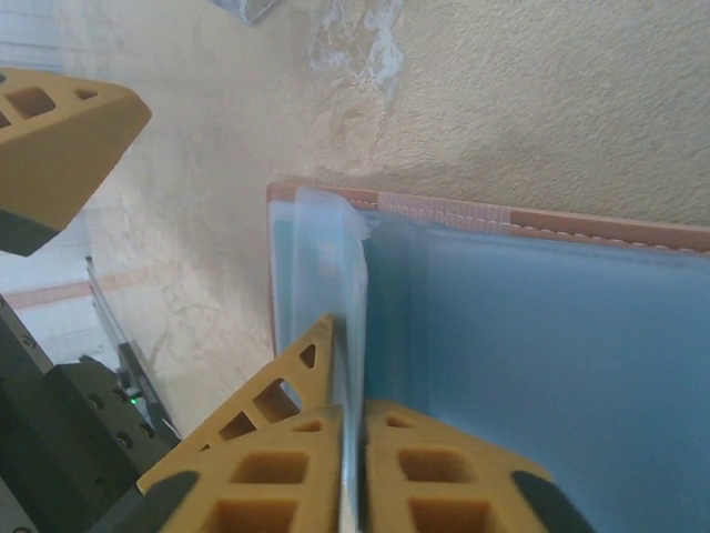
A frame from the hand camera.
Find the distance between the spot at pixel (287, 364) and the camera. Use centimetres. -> About 11.6 cm.
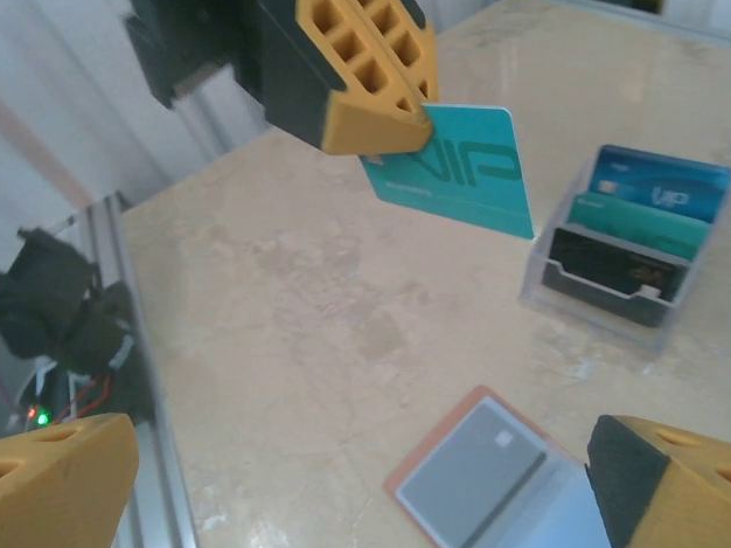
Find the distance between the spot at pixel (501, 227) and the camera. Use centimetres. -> About 17.8 cm.
